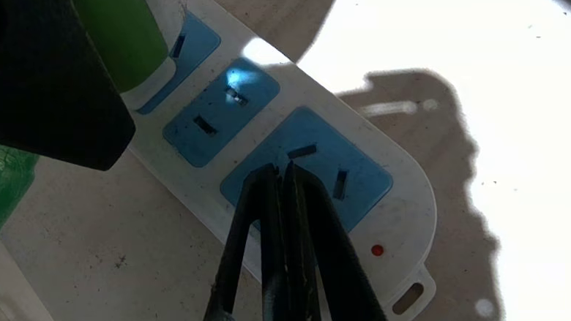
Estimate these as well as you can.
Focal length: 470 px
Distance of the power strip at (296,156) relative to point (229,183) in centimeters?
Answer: 2.0 centimetres
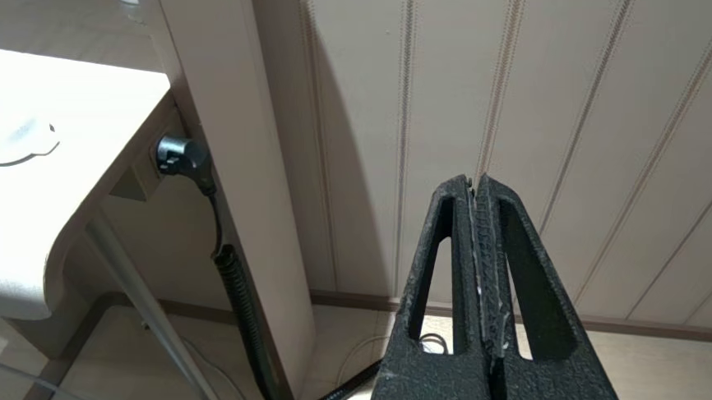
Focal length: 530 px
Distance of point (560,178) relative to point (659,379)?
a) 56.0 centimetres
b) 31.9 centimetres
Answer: a
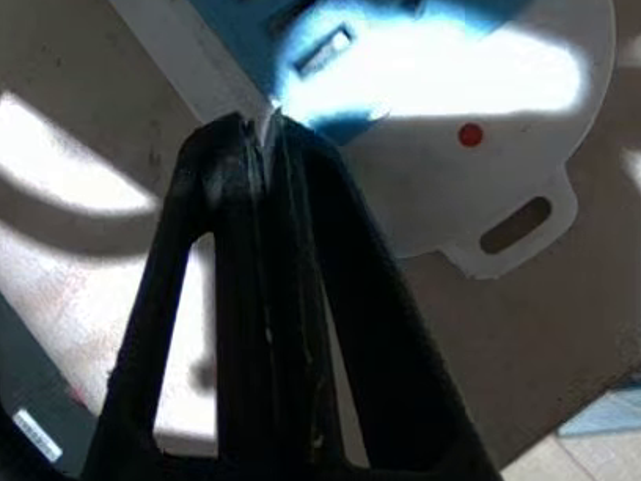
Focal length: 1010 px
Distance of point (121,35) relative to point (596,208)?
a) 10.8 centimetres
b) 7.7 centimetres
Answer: b
